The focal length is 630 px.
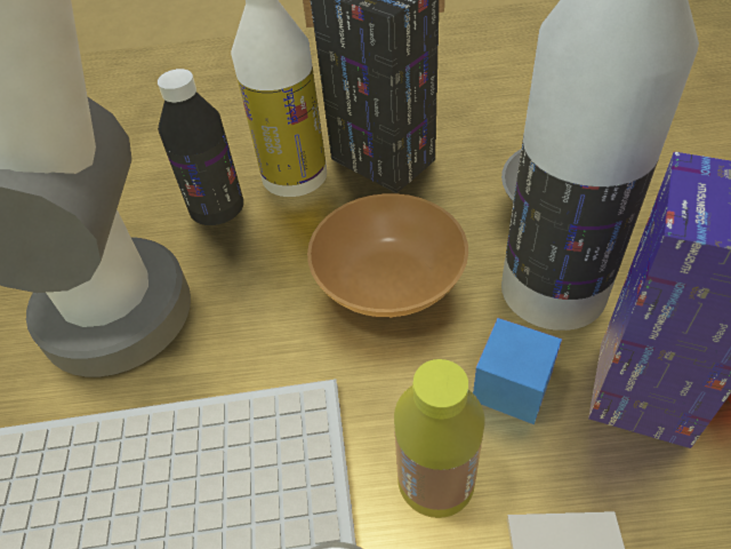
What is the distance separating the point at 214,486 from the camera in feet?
1.422

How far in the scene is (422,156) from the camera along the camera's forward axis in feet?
2.103

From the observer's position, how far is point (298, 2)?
2.698 meters

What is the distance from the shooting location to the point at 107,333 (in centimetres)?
50.2

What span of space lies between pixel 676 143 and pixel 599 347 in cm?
28.2

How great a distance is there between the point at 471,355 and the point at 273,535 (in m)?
0.203

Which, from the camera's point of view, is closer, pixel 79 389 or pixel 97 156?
pixel 97 156

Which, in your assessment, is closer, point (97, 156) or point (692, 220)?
point (692, 220)

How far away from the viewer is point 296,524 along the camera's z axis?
414mm

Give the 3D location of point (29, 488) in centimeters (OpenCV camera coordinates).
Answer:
(-23.5, 15.0, 44.0)

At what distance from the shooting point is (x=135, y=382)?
512mm

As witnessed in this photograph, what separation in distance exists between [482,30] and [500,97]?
155mm

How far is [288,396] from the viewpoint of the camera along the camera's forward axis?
47.6 cm

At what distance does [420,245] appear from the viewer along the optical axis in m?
0.579

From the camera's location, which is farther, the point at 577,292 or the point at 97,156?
the point at 577,292

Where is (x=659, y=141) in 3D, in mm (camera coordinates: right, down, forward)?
(179, -81, 389)

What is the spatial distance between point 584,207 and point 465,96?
1.190 feet
